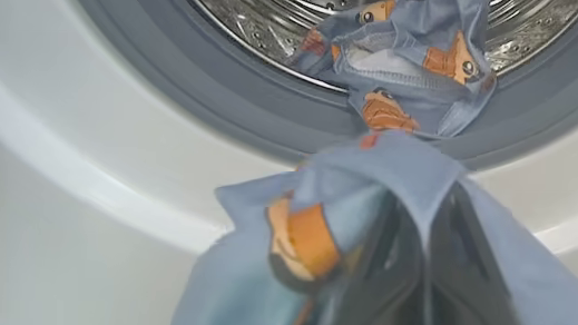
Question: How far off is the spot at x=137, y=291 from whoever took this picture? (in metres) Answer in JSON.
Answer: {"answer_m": 0.406}

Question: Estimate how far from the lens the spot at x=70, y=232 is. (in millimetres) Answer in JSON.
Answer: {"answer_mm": 377}

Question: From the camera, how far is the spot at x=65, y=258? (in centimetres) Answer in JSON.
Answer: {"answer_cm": 39.4}

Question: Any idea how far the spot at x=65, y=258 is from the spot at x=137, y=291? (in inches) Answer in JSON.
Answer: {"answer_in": 1.9}

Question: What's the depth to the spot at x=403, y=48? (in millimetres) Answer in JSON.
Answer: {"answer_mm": 357}

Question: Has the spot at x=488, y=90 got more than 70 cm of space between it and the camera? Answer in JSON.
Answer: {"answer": false}

